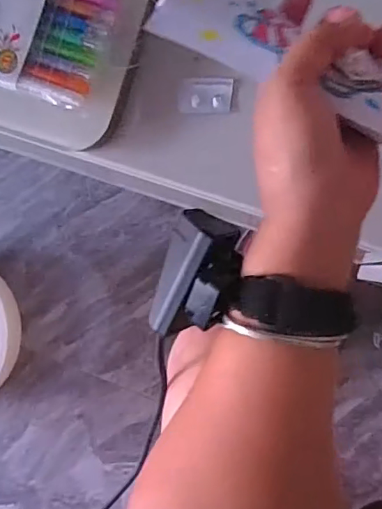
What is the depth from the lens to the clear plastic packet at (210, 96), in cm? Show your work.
Opposite edges: (178, 96), (234, 96)
Physical size across the line of sight ≈ 3.9 cm
Size in the image = 234 - 178 = 56 px
Focal length ≈ 510 px
Depth = focal length * physical size / size in the image = 510 * 3.9 / 56 = 35.5 cm
